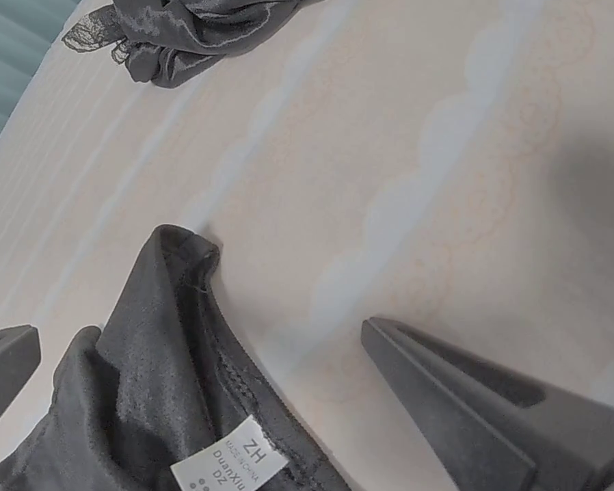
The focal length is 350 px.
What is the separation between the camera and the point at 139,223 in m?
0.18

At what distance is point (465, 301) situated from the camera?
9.6 cm

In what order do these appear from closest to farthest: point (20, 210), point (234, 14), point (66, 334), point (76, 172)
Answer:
point (234, 14) → point (66, 334) → point (76, 172) → point (20, 210)

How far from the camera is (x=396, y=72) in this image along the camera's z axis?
12.0 centimetres

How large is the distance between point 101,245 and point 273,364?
14.6 cm

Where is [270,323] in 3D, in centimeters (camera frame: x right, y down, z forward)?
(-1.2, 2.7, 12.4)

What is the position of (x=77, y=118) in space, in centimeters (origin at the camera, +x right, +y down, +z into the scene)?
(-24.5, -13.0, 31.0)

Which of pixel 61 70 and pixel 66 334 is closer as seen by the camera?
pixel 66 334

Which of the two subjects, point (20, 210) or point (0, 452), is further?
point (20, 210)

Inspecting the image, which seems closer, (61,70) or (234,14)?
(234,14)

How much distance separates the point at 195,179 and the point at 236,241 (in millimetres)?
47

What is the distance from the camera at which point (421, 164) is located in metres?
0.11

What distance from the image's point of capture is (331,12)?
0.472ft

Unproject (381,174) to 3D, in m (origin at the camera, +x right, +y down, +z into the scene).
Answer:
(0.025, -0.022, 0.116)

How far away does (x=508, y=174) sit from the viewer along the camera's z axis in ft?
0.31

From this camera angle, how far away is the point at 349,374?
0.11 meters

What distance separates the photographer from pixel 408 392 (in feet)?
0.28

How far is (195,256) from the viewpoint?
0.14 metres

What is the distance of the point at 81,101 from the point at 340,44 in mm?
338

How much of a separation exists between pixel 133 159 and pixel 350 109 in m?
0.15

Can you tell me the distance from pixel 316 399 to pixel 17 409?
9.63 inches

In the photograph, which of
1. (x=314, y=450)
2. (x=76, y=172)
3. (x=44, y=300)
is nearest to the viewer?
(x=314, y=450)

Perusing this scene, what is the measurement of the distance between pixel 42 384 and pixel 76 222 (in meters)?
0.12
